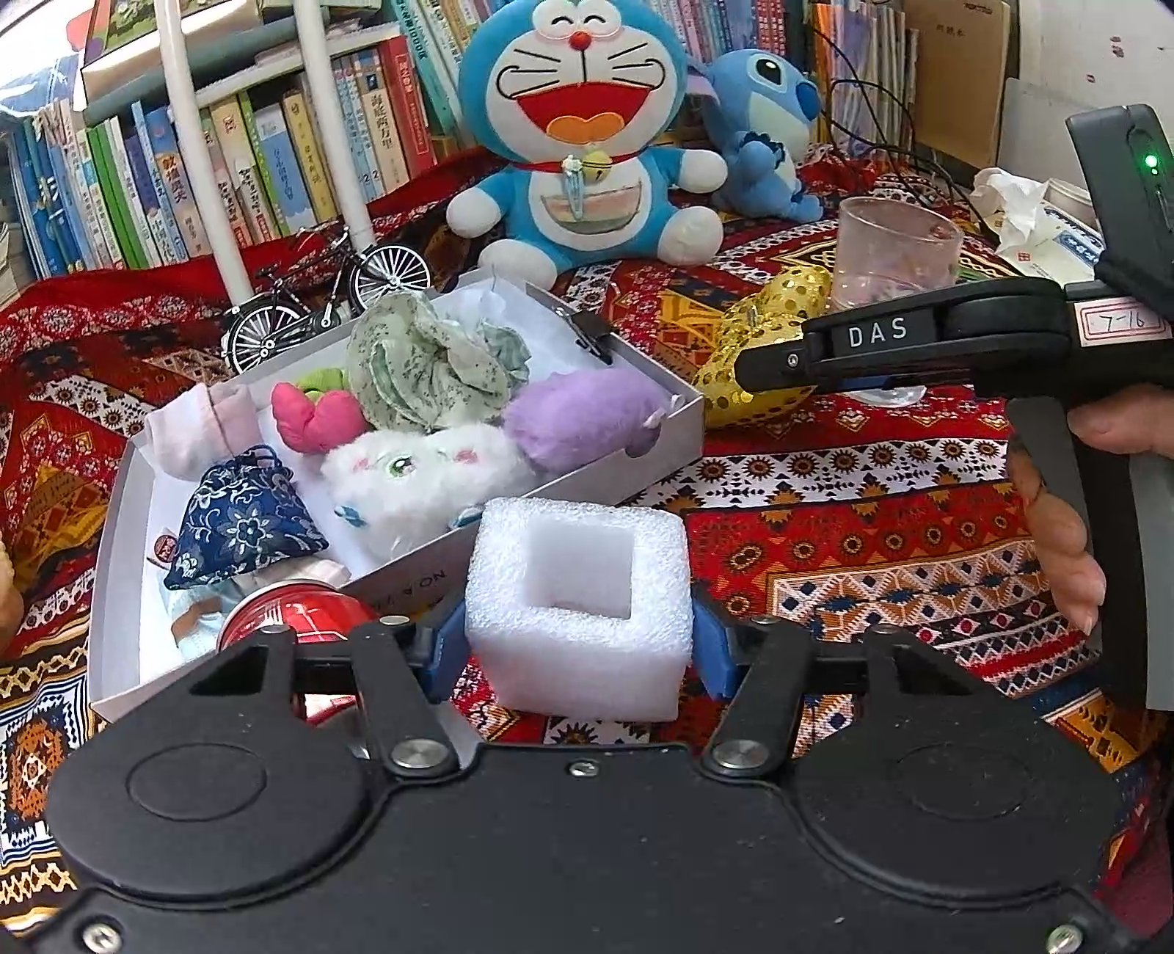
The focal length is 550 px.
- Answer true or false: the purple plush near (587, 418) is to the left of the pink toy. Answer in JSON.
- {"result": "false"}
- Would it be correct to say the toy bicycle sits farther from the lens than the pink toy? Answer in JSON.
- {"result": "yes"}
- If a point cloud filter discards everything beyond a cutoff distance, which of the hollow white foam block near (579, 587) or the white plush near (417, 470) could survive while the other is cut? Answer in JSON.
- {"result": "the hollow white foam block"}
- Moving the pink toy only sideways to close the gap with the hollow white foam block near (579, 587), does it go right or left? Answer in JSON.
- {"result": "right"}
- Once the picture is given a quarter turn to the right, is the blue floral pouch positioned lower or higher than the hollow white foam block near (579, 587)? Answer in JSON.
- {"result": "higher"}
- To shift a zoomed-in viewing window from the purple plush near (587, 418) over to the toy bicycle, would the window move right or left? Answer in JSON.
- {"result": "left"}
